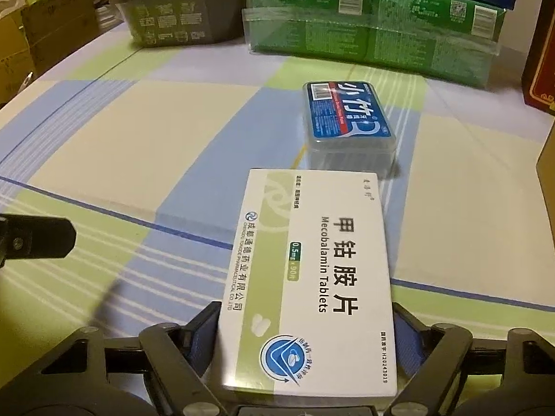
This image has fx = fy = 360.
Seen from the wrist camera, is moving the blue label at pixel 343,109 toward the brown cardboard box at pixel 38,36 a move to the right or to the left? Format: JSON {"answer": "left"}
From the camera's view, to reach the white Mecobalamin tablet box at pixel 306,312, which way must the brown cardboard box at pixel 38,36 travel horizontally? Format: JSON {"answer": "right"}
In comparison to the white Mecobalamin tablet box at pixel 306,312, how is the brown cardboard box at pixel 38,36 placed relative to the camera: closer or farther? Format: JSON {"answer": "farther"}
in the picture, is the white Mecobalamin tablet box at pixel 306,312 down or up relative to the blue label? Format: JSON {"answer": "down"}
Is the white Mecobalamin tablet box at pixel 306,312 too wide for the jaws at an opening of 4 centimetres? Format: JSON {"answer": true}
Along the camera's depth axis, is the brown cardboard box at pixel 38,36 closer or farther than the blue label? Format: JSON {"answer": "farther"}
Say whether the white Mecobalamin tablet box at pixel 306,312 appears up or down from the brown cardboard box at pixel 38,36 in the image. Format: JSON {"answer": "down"}
